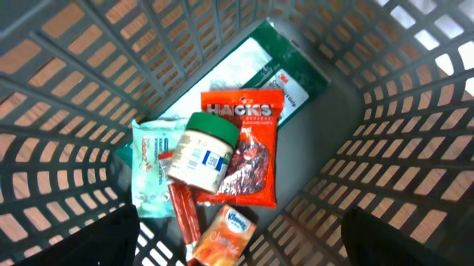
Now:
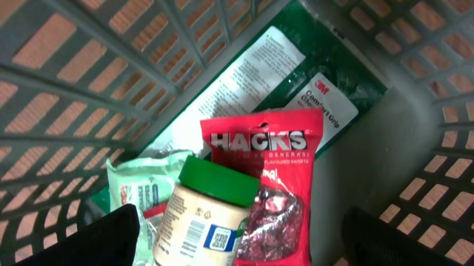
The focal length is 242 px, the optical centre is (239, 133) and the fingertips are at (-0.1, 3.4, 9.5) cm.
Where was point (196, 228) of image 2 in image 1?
[197, 152]
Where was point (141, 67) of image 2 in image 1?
[168, 51]
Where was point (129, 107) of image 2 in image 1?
[155, 79]
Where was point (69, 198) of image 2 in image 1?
[105, 145]
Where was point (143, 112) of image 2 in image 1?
[162, 87]
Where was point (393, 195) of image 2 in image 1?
[333, 153]
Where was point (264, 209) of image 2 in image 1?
[243, 158]
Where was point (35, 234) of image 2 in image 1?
[83, 165]
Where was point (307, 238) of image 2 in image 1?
[272, 179]
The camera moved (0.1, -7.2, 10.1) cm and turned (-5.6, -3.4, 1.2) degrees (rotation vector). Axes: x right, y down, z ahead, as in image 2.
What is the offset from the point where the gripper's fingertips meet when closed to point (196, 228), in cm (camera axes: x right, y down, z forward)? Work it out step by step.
In image 1: (197, 152)
Lens distortion: small
Without the rotation = (197, 152) rotated by (5.6, 3.4, -1.2) degrees = (212, 129)
Parallax in y = 129 − 228 = -99 px
Pixels from centre = 129 − 133 = -4 px
Depth = (focal length × move down − pixels from centre × move ahead) / parallax = (242 × (-7.2) − (-4) × 10.1) / (-99) = (-1742.4 − (-40.4)) / (-99) = -1702 / (-99) = 17.2 cm
Right of the camera ≈ -3.1 cm
Down from the camera ≈ 6.9 cm
Offset = (right, down, depth) − fingertips = (-3.1, 6.9, 17.2) − (-0.1, 3.4, 9.5) = (-3.0, 3.5, 7.7) cm
Between the fingers? no
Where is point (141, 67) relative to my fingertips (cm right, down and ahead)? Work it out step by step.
In image 1: (168, 51)
Lens distortion: small
Without the rotation = (168, 51) rotated by (5.6, 3.4, -1.2) degrees = (179, 27)
Parallax in y = 27 − 67 = -40 px
Pixels from centre = 27 − 133 = -106 px
Depth = (focal length × move down − pixels from centre × move ahead) / parallax = (242 × (-7.2) − (-106) × 10.1) / (-40) = (-1742.4 − (-1070.6)) / (-40) = -671.8 / (-40) = 16.8 cm
Right of the camera = (x − centre x) × depth / focal length = (141 − 239) × 16.8 / 242 = -6.8 cm
Down from the camera = (y − centre y) × depth / focal length = (67 − 133) × 16.8 / 242 = -4.6 cm
Offset = (right, down, depth) − fingertips = (-6.8, -4.6, 16.8) − (-0.1, 3.4, 9.5) = (-6.7, -8.0, 7.3) cm
Between the fingers? no
